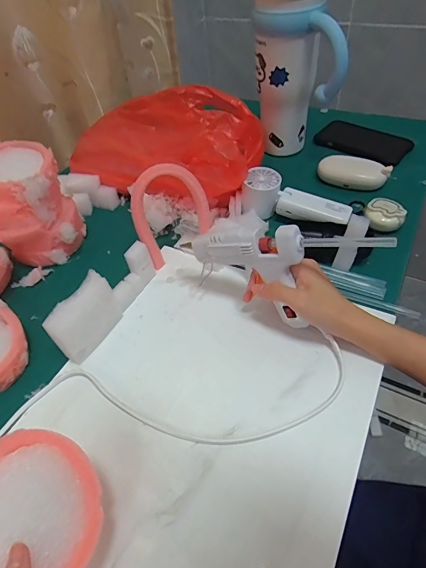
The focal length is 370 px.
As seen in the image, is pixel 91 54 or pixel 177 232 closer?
pixel 177 232

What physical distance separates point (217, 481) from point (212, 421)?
0.169ft

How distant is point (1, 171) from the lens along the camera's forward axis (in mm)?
460

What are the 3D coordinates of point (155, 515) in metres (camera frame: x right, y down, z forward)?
(-0.046, 0.186, 0.300)

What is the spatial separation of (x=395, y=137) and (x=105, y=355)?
22.91 inches

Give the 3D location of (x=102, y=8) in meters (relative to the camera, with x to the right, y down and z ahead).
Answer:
(-0.194, -0.481, 0.654)

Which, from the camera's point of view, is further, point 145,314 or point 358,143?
point 358,143

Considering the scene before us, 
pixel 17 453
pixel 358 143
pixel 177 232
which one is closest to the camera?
pixel 17 453

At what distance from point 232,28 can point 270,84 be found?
700 millimetres

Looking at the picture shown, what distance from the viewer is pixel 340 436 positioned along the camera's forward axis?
1.070 ft

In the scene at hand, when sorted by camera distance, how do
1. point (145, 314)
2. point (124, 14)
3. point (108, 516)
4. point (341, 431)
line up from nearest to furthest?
point (108, 516)
point (341, 431)
point (145, 314)
point (124, 14)

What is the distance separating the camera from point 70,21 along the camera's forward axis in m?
0.645

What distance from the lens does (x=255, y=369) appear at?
38.3cm

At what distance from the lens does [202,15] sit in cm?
109.5

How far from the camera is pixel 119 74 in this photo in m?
0.733

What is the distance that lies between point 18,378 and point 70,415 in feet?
0.302

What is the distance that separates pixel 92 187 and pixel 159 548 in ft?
1.581

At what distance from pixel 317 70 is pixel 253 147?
147 millimetres

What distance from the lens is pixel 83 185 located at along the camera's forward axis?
578 mm

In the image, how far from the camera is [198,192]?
43.7cm

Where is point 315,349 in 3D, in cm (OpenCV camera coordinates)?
(10.6, 6.7, 38.5)

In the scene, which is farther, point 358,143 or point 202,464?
point 358,143

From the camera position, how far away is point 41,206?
45.2 cm
